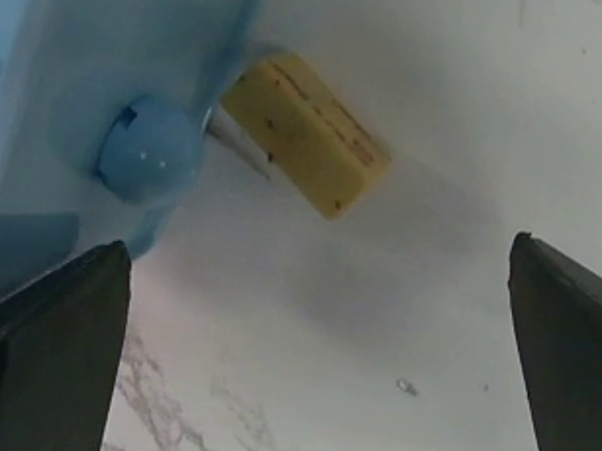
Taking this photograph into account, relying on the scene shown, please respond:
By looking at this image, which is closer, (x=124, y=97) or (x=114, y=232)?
(x=124, y=97)

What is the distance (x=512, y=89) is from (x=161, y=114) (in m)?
0.07

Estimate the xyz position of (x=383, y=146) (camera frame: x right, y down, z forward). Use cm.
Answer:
(1.8, -1.7, 16.2)

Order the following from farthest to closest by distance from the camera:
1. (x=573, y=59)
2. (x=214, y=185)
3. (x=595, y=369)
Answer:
1. (x=214, y=185)
2. (x=573, y=59)
3. (x=595, y=369)

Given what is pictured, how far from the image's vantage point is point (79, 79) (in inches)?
4.30

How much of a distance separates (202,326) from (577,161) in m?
0.09

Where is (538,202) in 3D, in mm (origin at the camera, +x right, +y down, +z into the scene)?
(49, -5, 157)

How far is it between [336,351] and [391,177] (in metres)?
0.04

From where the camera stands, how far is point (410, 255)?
0.17 m

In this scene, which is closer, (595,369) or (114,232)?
(595,369)

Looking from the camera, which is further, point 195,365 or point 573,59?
point 195,365

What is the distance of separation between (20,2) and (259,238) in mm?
76

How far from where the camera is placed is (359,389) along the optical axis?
0.18m

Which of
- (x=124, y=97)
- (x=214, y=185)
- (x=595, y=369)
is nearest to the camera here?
(x=595, y=369)

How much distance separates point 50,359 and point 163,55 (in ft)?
0.17

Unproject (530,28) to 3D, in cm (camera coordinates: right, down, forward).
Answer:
(4.5, -3.9, 14.7)

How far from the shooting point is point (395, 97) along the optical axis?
158 mm

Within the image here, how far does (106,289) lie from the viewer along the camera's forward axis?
13.5 cm

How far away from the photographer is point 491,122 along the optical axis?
0.15 meters

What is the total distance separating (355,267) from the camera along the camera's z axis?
0.566 feet

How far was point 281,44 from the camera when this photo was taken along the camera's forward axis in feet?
0.53

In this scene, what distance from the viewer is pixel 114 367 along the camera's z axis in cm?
14.0
